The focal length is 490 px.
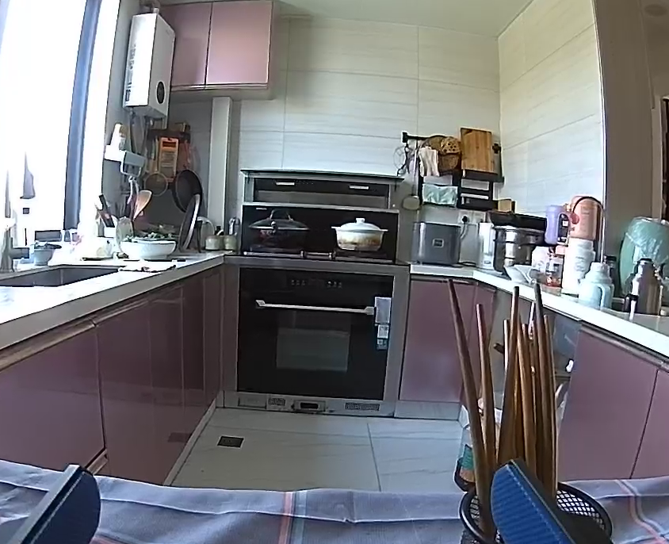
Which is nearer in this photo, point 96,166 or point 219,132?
point 96,166

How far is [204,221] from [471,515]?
2.594m

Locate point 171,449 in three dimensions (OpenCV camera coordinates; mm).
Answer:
(-582, 629, 1600)

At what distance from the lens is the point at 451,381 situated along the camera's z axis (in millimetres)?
2453

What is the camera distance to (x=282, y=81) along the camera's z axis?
2845 millimetres

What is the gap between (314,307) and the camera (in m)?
2.387

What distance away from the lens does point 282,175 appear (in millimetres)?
2786

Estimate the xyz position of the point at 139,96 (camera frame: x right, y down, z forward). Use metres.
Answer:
(-0.973, -0.925, 2.250)

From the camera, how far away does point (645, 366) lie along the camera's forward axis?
0.957m

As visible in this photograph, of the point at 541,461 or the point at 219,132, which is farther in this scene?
the point at 219,132

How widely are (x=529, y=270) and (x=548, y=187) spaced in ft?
1.881

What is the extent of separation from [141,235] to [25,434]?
1.841 metres

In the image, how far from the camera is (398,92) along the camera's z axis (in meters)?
2.868

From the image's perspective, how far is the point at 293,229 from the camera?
2520 mm

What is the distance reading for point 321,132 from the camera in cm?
287.6

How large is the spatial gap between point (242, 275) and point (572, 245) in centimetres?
152.4

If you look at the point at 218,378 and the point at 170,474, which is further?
the point at 218,378
